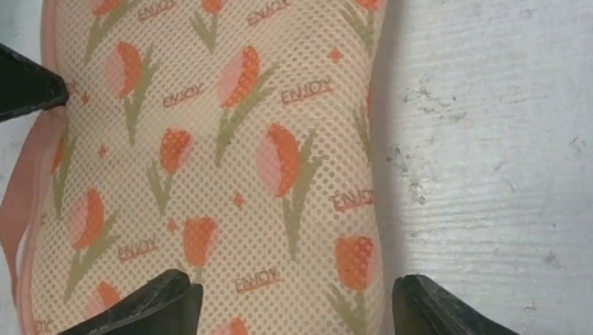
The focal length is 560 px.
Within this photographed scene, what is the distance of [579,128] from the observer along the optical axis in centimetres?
21.6

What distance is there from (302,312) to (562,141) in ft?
0.40

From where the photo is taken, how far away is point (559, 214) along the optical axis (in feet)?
0.69

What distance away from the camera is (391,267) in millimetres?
233

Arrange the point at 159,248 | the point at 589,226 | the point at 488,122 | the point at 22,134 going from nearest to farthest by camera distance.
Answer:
the point at 589,226 → the point at 488,122 → the point at 159,248 → the point at 22,134

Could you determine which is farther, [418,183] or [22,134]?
[22,134]

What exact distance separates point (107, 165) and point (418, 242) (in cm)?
15.2

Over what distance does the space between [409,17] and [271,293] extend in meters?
0.14

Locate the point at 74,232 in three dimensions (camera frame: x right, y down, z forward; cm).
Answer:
(-10.8, 3.2, 27.1)

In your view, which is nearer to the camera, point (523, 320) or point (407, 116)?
point (523, 320)

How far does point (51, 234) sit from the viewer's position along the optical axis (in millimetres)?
277

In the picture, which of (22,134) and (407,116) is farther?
(22,134)

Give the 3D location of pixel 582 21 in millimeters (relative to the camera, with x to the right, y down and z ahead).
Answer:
(115, -59, 226)

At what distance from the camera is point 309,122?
230 mm

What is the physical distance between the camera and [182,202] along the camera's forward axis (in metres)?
0.25

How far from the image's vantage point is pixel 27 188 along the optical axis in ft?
0.98

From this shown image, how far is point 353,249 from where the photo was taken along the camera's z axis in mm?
212

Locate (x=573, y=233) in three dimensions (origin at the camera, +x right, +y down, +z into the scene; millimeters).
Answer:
(105, 25, 208)

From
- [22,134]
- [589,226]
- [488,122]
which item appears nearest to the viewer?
[589,226]

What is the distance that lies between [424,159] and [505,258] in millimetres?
53

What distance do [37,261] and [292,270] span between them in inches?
5.52

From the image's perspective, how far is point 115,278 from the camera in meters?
0.26

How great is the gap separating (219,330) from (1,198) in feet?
0.64
